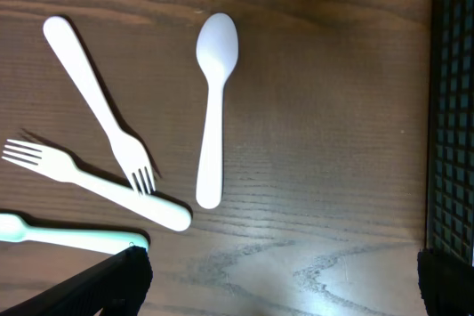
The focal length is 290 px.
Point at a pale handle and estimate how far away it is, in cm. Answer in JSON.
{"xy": [61, 38], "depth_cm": 22.9}
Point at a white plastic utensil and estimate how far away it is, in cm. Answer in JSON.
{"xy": [129, 150], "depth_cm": 24.2}
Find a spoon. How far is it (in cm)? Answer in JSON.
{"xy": [218, 41], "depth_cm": 22.8}
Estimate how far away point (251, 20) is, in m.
0.232
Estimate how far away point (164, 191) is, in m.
0.253
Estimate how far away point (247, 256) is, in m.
0.260
